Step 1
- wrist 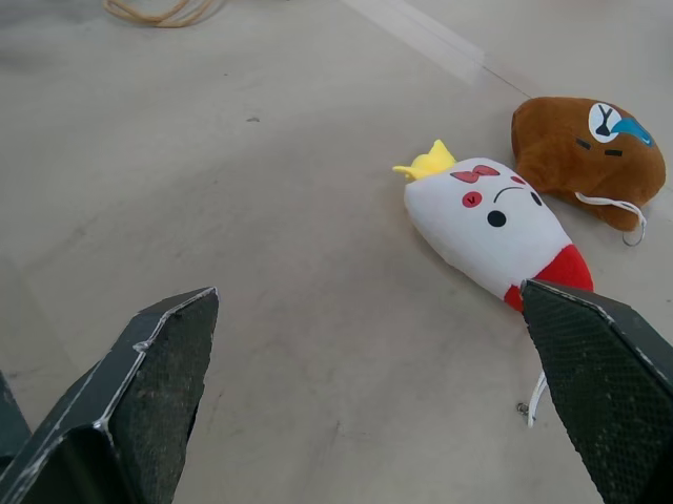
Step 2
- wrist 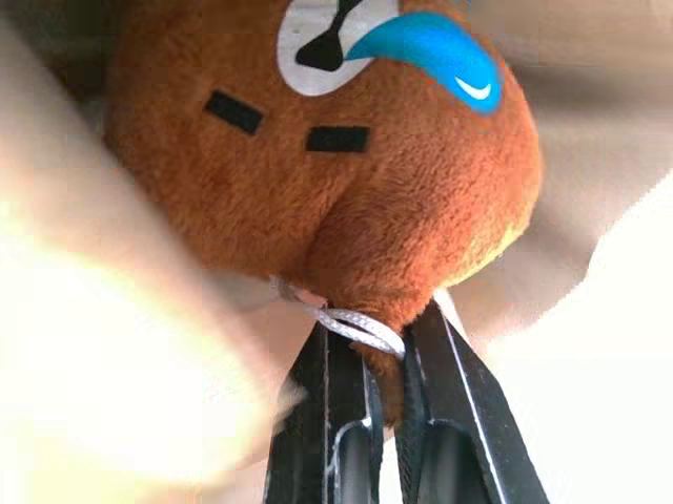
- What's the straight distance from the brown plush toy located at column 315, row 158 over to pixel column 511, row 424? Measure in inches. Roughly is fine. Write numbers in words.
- two inches
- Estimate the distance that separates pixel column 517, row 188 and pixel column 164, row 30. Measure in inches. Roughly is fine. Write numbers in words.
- three inches
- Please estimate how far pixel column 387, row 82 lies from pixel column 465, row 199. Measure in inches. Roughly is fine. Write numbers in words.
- one inch
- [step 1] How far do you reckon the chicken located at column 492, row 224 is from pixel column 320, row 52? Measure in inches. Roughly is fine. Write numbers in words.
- eight inches
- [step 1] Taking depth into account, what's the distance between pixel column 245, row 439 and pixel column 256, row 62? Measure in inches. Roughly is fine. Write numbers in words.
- ten inches
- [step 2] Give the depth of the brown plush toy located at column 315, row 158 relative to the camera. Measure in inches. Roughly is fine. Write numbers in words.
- three inches
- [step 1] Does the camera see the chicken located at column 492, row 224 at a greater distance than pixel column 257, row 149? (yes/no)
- no
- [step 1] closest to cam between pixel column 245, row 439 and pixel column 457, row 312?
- pixel column 245, row 439
